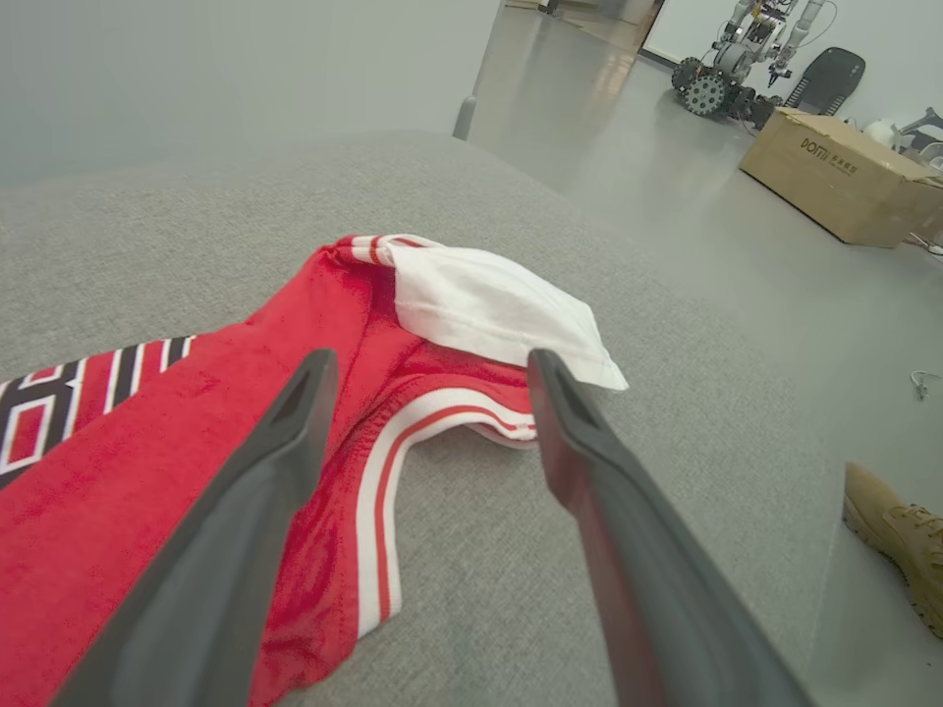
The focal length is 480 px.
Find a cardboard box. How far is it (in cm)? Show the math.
Pixel: (851, 176)
Endpoints: (759, 136), (920, 222)
Apparent size = sqrt((920 - 759)^2 + (222 - 136)^2) = 183 px
Physical size ≈ 67.8 cm
Depth = focal length * physical size / apparent size = 480 * 67.8 / 183 = 177.8 cm
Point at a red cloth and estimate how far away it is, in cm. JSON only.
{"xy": [115, 442], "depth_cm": 14.2}
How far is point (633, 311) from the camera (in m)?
0.34
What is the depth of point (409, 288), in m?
0.21
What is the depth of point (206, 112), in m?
0.66
